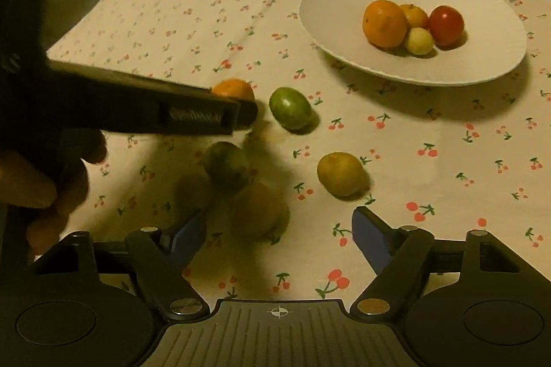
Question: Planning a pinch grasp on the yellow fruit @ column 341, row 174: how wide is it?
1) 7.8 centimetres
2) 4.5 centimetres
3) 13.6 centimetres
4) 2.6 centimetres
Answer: 4) 2.6 centimetres

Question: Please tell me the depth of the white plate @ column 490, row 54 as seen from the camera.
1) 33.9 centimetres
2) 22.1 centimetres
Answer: 2) 22.1 centimetres

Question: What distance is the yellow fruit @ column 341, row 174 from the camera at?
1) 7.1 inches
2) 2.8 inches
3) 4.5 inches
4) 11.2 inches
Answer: 1) 7.1 inches

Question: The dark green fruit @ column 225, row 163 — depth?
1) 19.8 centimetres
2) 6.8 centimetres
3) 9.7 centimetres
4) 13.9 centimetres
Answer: 1) 19.8 centimetres

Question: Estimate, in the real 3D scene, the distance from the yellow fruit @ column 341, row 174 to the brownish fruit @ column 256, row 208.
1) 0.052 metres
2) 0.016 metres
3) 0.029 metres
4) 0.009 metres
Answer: 1) 0.052 metres

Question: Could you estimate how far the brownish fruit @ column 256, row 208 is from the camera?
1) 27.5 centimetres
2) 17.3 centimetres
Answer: 2) 17.3 centimetres

